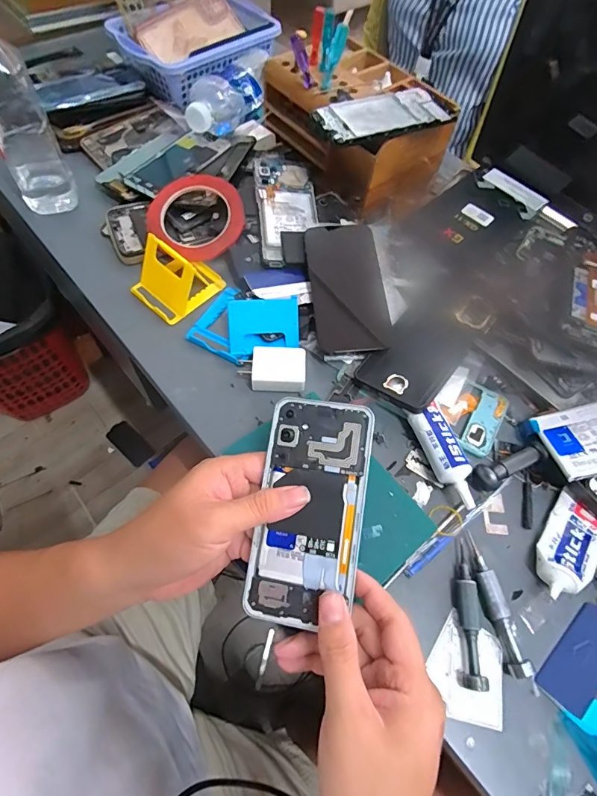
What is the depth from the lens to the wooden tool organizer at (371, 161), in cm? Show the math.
Edges: (265, 62), (438, 170)
Actual span across the line of sight: about 26.0 cm
Span in the image = sqrt((438 - 265)^2 + (170 - 62)^2) = 204 px
Focal length: about 420 px
Distance from the camera = focal length * actual span / span in the image = 420 * 26.0 / 204 = 53.5 cm
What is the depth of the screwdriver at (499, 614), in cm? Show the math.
Edges: (467, 532), (523, 679)
Actual span across the line of sight: about 12.4 cm
Span in the image = sqrt((523 - 467)^2 + (679 - 532)^2) = 157 px
Distance from the camera = focal length * actual span / span in the image = 420 * 12.4 / 157 = 33.2 cm
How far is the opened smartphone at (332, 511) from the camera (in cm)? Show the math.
Edges: (331, 402), (292, 629)
Actual span across the line of sight: about 16.9 cm
Span in the image = sqrt((331 - 292)^2 + (629 - 402)^2) = 230 px
Distance from the camera = focal length * actual span / span in the image = 420 * 16.9 / 230 = 30.9 cm
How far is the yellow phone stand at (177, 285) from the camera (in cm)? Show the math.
Edges: (149, 234), (219, 293)
Actual span across the line of sight: about 9.9 cm
Span in the image = sqrt((219 - 149)^2 + (293 - 234)^2) = 92 px
Distance from the camera = focal length * actual span / span in the image = 420 * 9.9 / 92 = 45.2 cm
